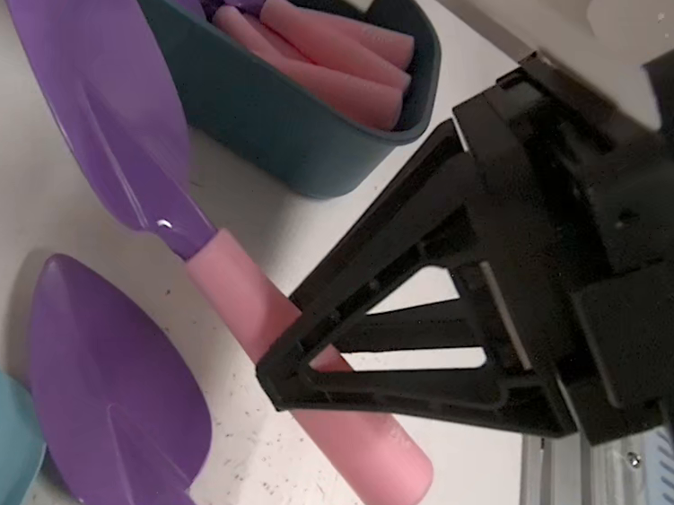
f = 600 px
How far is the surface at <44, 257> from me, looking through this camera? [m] 0.253
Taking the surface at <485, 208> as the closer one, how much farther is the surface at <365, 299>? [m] 0.027
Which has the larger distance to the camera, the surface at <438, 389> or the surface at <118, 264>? surface at <118, 264>
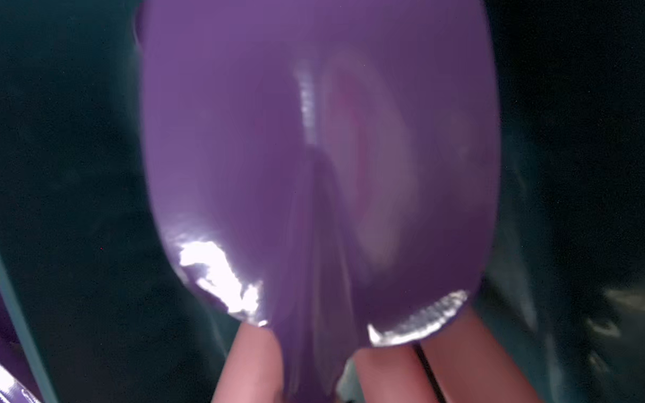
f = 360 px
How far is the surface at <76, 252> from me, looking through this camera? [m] 0.118
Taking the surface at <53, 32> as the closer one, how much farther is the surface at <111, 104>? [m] 0.024
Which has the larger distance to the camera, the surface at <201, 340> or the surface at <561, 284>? surface at <201, 340>
